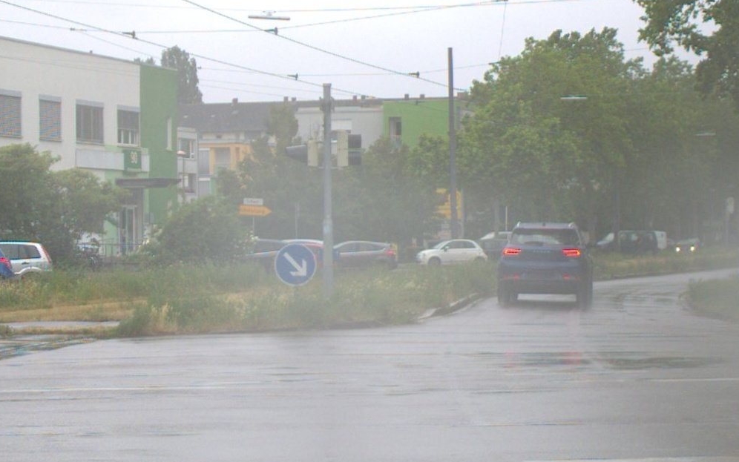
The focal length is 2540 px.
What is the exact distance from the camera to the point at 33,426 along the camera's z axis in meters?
18.5

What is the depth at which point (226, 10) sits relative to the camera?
118 ft

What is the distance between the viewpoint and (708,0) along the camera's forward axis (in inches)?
2236

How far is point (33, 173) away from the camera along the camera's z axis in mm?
77231

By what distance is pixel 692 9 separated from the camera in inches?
2201

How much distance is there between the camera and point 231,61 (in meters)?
36.0
